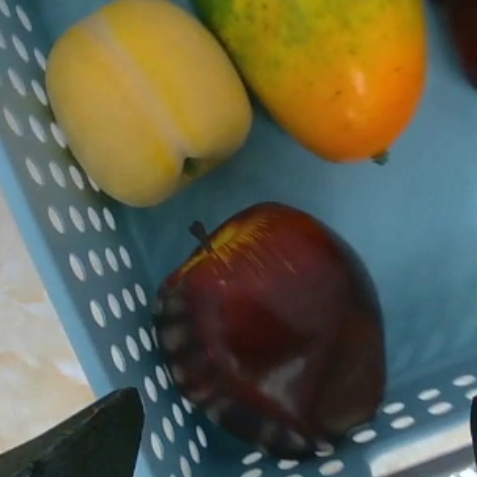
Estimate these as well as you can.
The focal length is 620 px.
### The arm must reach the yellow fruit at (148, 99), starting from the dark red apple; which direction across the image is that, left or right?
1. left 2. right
1

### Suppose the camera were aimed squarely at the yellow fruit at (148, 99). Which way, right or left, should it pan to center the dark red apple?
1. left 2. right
2

